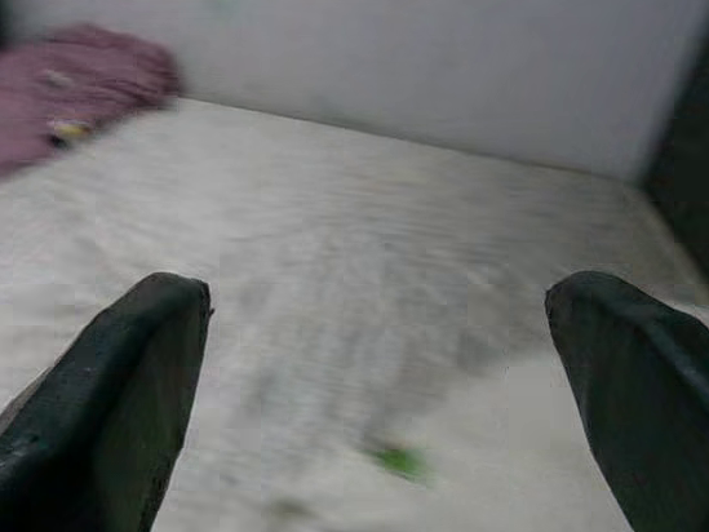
**Question:** Less than 0.71 metres between the lens and the spot at 328,531?
**Answer:** Yep

**Question:** how much further is the spot at 315,417 than the spot at 128,313 from the cam
Reply in plain English.
**Answer:** Along the optical axis, the spot at 315,417 is offset behind the spot at 128,313 by 0.488 metres.

**Question:** Quick one: depth of the spot at 69,372? Reply in plain English.
**Answer:** The camera depth at the spot at 69,372 is 0.063 metres.

**Question:** Is the spot at 437,286 nearer the camera than the spot at 200,193 is?
**Answer:** Yep

**Question:** If you stretched a string from the spot at 437,286 straight to the spot at 668,408, how long would it be? Reply in plain English.
**Answer:** The spot at 668,408 lies at a distance from the spot at 437,286 of about 0.747 metres.

**Question:** What distance separates the spot at 328,531 from the spot at 69,372? Reply in plain English.
**Answer:** The spot at 69,372 lies at a distance from the spot at 328,531 of about 0.329 metres.

**Question:** So is the spot at 668,408 further from the camera than 0.1 metres, would you say?
**Answer:** Nope

